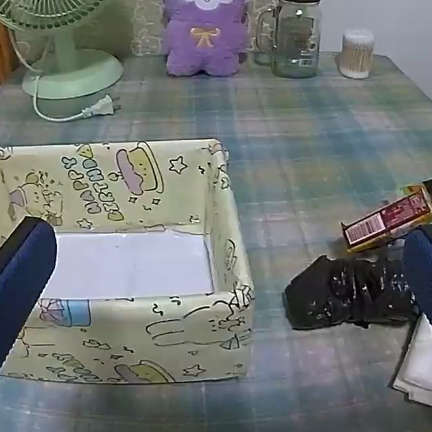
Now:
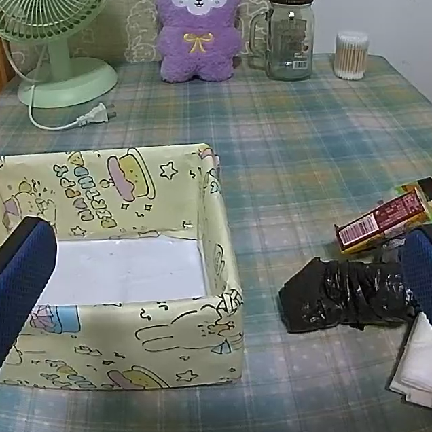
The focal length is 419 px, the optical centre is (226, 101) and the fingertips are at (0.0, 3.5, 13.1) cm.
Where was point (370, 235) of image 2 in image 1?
[376, 234]
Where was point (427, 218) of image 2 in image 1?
out of view
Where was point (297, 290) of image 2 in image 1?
[304, 287]
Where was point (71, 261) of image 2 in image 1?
[77, 253]
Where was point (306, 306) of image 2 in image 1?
[312, 303]
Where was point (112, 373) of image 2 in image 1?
[119, 367]
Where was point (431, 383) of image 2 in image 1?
out of view
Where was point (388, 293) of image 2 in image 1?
[393, 292]
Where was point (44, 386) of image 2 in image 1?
[49, 379]
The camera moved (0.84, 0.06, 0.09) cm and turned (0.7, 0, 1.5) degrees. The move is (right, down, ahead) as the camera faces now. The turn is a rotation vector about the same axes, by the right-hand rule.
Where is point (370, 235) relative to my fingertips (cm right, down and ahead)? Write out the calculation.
Same point in image 1: (376, 234)
Lens distortion: too large to triangulate
Estimated depth ≈ 29.4 cm
Right of the camera ≈ 11.0 cm
Down from the camera ≈ 10.2 cm
Offset = (right, down, depth) − fingertips = (11.0, 10.2, 29.4) − (0.0, 3.5, 13.1) = (11.0, 6.7, 16.3) cm
Between the fingers? no
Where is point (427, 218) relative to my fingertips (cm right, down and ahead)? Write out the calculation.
Same point in image 1: out of view, so can't triangulate
Estimated depth ≈ 28.8 cm
Right of the camera ≈ 15.5 cm
Down from the camera ≈ 9.0 cm
Offset = (right, down, depth) − fingertips = (15.5, 9.0, 28.8) − (0.0, 3.5, 13.1) = (15.5, 5.5, 15.7) cm
Between the fingers? no
